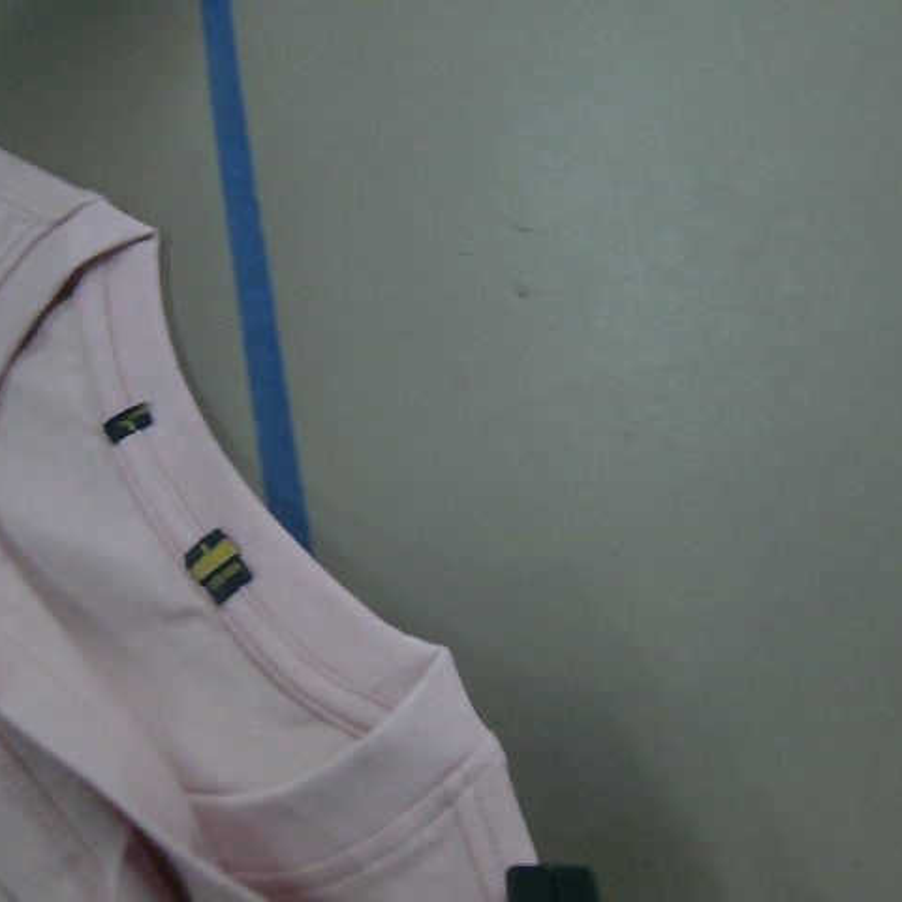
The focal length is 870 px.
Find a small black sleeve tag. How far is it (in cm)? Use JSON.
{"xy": [124, 423], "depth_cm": 23.0}
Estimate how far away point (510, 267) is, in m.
0.247
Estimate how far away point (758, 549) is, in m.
0.216
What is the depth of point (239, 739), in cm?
20.0
